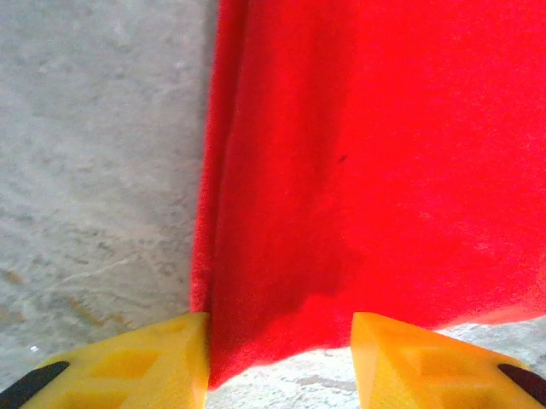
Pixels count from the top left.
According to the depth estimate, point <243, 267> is 93 millimetres from the camera.
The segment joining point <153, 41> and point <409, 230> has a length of 95 millimetres.
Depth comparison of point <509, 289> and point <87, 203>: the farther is point <509, 289>.
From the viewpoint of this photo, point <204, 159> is 80 millimetres away.
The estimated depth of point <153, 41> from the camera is 66 millimetres.
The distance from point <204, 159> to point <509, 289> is 146 millimetres.
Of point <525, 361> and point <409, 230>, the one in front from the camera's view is point <409, 230>.
